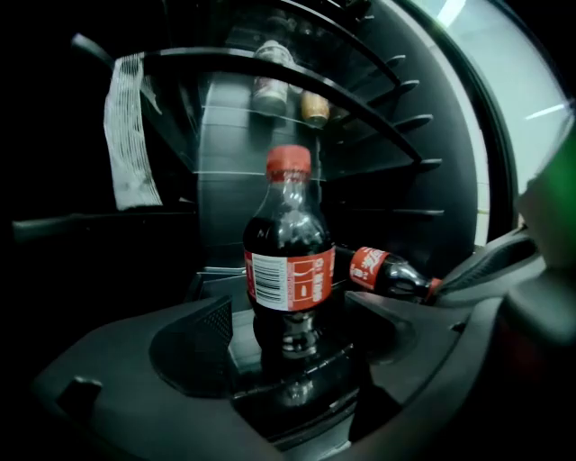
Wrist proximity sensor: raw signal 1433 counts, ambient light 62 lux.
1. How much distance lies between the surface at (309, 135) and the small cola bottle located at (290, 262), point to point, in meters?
0.352
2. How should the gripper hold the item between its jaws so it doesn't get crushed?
Gently, around its middle
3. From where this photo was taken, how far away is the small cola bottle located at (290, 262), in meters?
0.072
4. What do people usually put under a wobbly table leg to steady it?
A folded piece of paper
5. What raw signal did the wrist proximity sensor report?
The wrist proximity sensor reported a raw signal of 1433 counts.
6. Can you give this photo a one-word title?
Refreshment
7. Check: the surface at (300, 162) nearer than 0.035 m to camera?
no
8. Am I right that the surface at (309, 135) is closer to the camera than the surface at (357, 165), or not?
no
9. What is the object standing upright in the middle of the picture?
It is a plastic bottle of dark soda with a red cap.
